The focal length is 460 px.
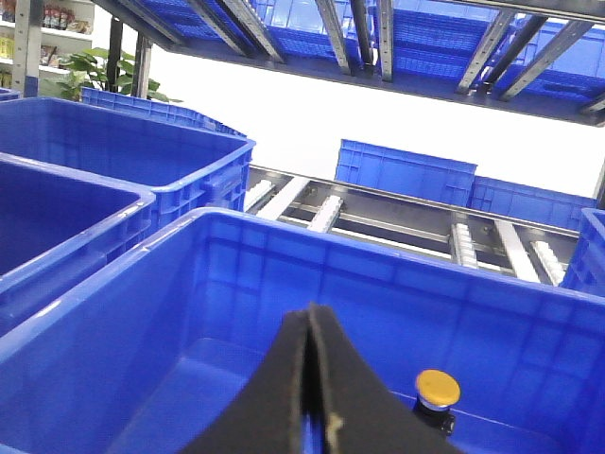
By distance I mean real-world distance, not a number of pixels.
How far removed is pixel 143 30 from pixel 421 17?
1108 millimetres

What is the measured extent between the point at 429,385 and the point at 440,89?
5.416 feet

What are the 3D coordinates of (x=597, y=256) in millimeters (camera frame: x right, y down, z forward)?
(384, 52, 605)

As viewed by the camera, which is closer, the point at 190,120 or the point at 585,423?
the point at 585,423

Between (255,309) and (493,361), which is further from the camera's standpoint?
(255,309)

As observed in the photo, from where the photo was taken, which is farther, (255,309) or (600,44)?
(600,44)

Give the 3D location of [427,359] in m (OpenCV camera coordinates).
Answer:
(0.131, 0.147, 0.478)

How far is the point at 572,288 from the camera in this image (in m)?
0.697

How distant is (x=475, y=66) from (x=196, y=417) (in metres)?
1.404

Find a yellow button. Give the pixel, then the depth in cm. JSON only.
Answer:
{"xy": [437, 390], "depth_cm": 40.7}

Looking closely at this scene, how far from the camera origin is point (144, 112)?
159.4cm

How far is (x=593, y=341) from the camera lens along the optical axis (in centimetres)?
43.3

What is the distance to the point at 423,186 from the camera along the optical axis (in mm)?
1490

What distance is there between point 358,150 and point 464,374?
3.596 feet

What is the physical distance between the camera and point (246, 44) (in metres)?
1.856

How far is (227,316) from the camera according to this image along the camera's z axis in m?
0.523

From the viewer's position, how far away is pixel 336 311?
486mm

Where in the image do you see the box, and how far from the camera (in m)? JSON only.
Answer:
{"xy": [124, 313], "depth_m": 0.372}

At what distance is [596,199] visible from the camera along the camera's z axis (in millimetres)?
1716
